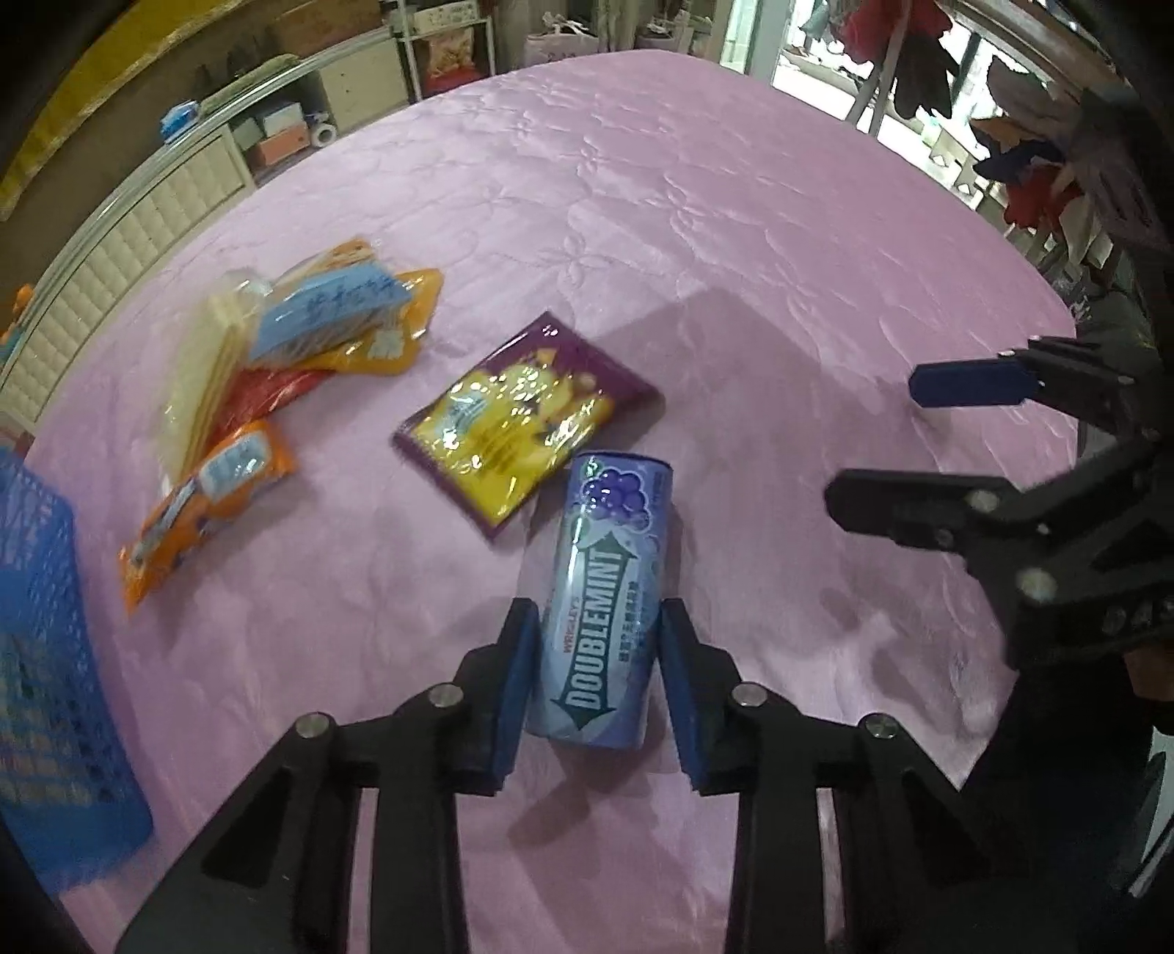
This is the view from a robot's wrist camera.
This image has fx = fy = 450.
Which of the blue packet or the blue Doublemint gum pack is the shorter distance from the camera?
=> blue Doublemint gum pack
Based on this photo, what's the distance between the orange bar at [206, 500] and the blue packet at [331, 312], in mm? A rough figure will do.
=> 79
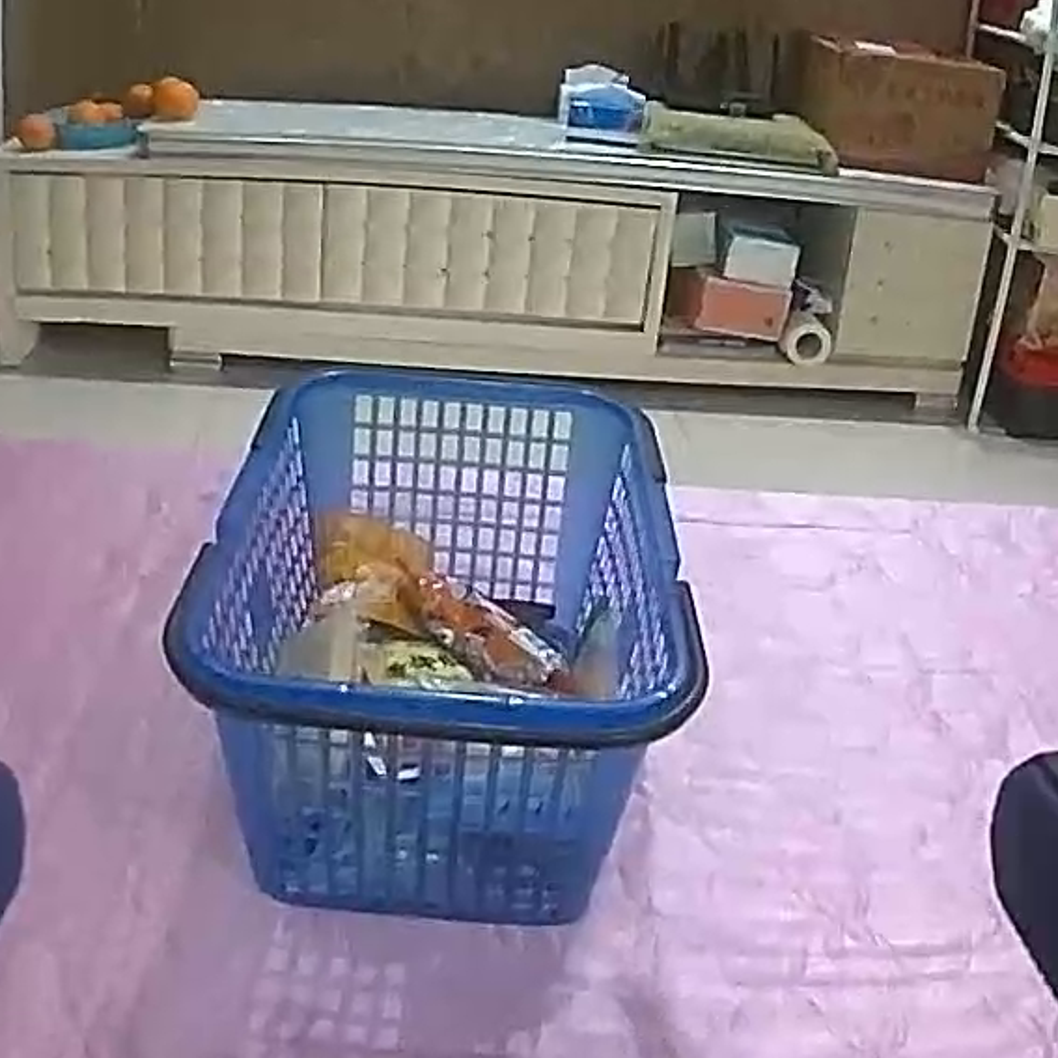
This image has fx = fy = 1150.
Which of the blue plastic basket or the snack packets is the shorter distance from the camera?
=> blue plastic basket
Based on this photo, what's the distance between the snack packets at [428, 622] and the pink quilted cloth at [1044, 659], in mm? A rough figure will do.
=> 351
